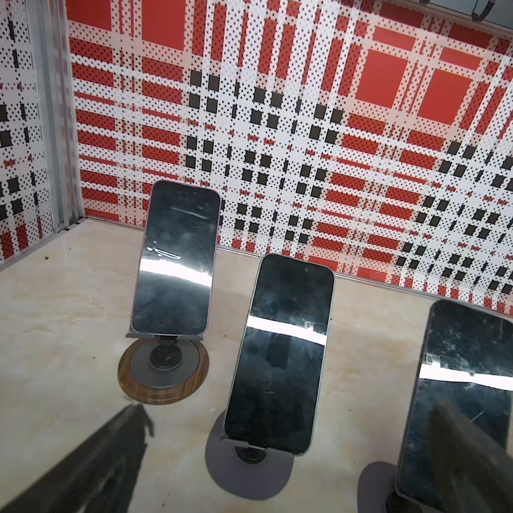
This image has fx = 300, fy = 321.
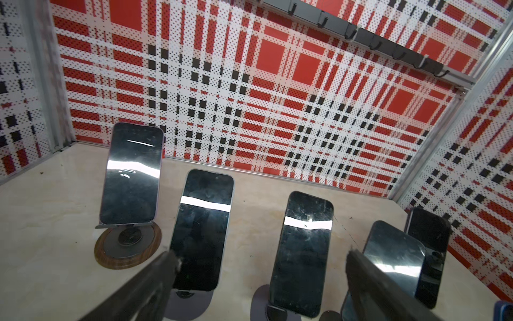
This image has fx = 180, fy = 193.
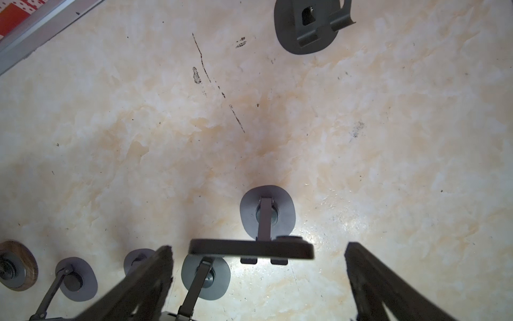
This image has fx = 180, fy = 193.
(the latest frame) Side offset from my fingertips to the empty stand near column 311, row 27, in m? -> 0.057 to the right
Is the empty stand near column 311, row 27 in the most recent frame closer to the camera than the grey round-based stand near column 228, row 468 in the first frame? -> yes
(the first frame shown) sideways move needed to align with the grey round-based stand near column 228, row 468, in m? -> 0.049 to the left
